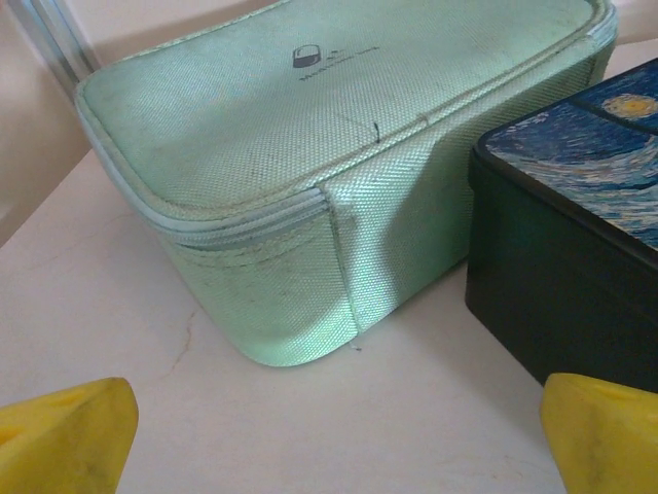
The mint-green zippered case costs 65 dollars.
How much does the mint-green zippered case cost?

The mint-green zippered case costs 65 dollars.

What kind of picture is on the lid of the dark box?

A swirling, starry-night style painting

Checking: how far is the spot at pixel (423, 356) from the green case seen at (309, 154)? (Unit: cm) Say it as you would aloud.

ten centimetres

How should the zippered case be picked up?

Grip it firmly by its opposite sides, taking care not to snag the zipper.

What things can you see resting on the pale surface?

A mint-green zippered case and a dark box

